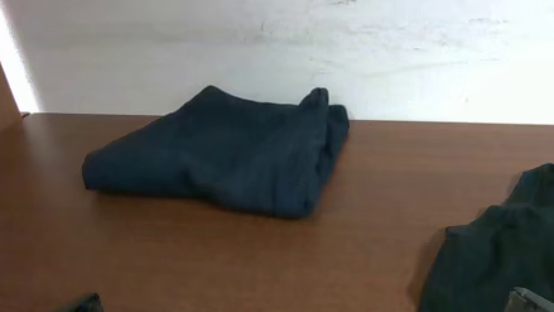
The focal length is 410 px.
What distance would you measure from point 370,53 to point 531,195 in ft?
0.939

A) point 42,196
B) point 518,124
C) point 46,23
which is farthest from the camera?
point 46,23

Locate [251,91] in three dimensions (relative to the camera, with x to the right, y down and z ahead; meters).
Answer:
(-0.037, -0.099, 0.641)

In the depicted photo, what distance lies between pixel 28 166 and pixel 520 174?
0.621 meters

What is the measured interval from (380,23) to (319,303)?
39.7 centimetres

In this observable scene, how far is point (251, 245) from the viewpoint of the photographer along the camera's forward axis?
0.382m

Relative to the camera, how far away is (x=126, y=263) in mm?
374

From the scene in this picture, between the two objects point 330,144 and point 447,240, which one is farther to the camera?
point 330,144

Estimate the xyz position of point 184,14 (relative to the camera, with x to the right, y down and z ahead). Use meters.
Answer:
(-0.131, -0.203, 0.607)

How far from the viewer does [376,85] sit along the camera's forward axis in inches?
23.46

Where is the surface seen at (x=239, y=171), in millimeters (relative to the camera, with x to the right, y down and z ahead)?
(-38, 16, 431)

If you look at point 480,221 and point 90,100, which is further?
point 90,100

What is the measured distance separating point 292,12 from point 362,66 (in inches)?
4.92

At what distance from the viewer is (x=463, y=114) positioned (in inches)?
23.24

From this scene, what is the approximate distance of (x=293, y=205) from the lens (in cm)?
40.3

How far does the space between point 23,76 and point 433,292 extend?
0.718m

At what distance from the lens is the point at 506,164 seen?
0.478m

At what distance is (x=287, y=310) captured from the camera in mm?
311

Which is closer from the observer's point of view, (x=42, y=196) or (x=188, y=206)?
(x=188, y=206)

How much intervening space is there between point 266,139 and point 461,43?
0.979 ft

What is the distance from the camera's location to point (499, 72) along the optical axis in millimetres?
552

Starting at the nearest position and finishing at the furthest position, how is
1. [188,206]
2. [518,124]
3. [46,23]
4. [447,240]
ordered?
[447,240] < [188,206] < [518,124] < [46,23]

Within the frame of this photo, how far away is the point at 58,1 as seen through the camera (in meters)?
0.641
